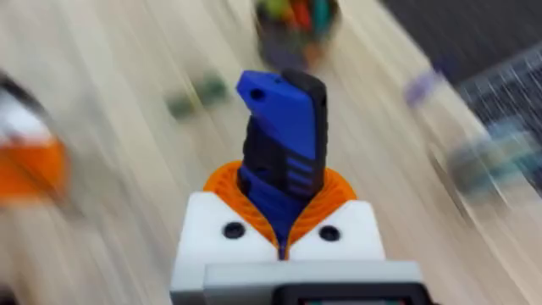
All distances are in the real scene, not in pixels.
Between pixel x=128, y=32 and pixel x=153, y=67, the distance is 89 mm.
Between pixel x=417, y=257 and pixel x=491, y=70, the distance is 1772 mm.
Between pixel x=413, y=34 and pixel x=458, y=128, the distance is 1512 mm.
Comparing pixel x=153, y=67 and pixel x=521, y=116, the more distant object is pixel x=521, y=116.
Pixel x=413, y=34 is at a depth of 1817 mm.
In the comparison between pixel x=128, y=32 and pixel x=417, y=257, the closer to the camera is pixel x=417, y=257.
Between pixel x=458, y=128 and pixel x=491, y=70, the object deeper in the scene is pixel x=491, y=70.
